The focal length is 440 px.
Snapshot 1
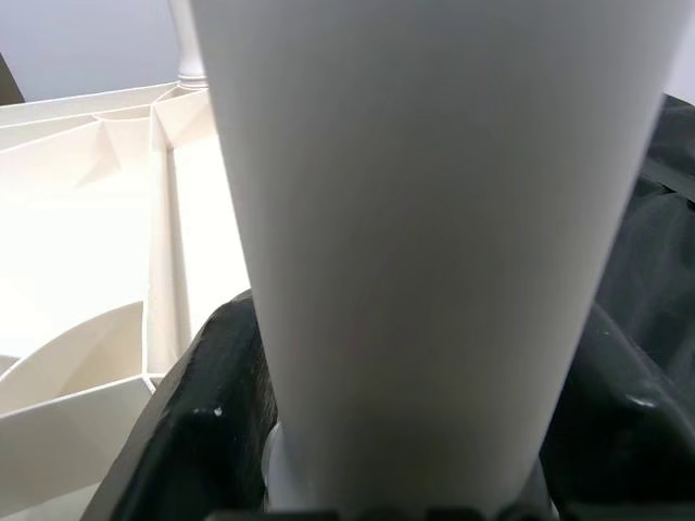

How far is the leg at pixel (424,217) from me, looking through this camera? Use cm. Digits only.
4.7

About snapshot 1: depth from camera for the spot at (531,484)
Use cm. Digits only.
6.4

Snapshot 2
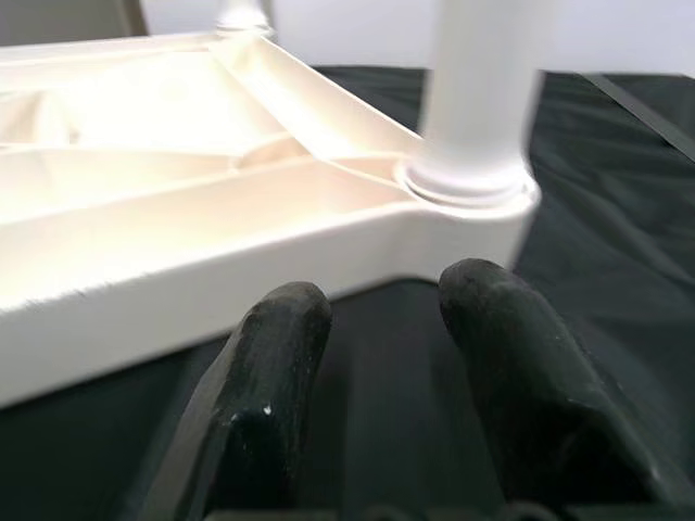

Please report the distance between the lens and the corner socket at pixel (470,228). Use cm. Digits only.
15.9

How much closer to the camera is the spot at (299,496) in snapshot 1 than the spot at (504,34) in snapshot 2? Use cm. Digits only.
6.2

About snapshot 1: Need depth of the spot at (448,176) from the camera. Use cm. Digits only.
4.5

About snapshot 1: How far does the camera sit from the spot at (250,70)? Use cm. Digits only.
4.5

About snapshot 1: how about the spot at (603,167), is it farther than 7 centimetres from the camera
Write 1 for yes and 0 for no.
0

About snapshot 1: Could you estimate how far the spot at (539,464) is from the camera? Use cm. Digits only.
6.5

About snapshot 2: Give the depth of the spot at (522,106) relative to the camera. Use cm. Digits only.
14.4

